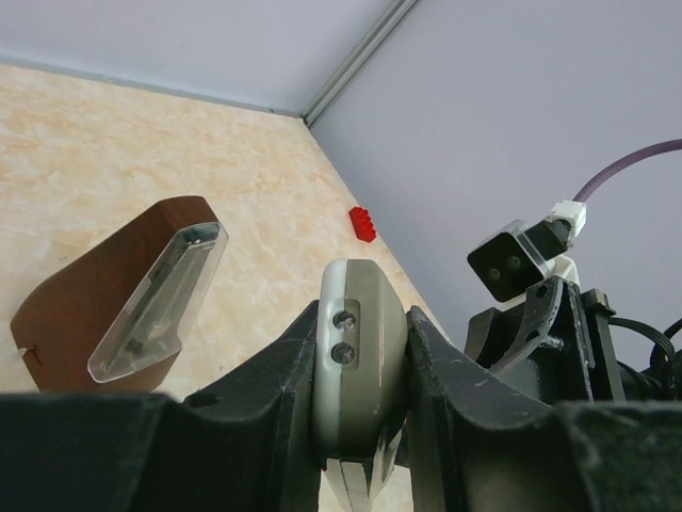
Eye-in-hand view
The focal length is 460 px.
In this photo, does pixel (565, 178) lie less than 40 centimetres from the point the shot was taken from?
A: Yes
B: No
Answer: B
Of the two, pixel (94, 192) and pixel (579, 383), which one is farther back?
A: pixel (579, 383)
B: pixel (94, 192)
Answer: B
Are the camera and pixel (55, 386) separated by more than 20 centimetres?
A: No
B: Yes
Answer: B
